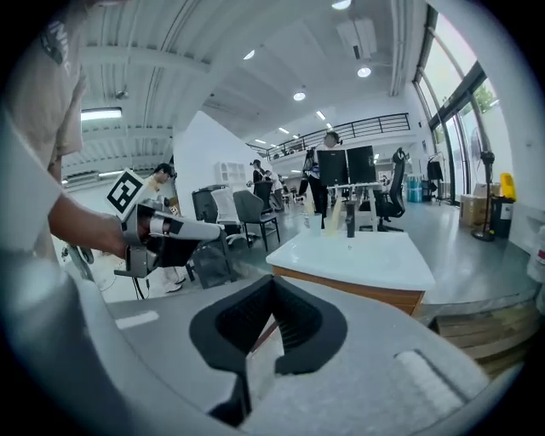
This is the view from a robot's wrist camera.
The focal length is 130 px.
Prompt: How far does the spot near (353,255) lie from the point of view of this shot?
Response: From the viewpoint of this photo, the spot near (353,255) is 0.44 metres away.

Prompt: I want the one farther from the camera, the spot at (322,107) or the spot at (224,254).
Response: Of the spot at (322,107) and the spot at (224,254), the more distant from the viewpoint is the spot at (322,107).

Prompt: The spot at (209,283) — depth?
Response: From where the picture was taken, the spot at (209,283) is about 1.21 metres away.

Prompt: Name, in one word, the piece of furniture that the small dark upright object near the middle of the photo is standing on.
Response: Table

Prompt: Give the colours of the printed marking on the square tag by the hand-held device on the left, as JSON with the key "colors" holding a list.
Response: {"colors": ["black", "white"]}

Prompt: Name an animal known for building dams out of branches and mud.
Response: The beaver

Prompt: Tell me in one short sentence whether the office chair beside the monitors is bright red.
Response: No, the chair is black.

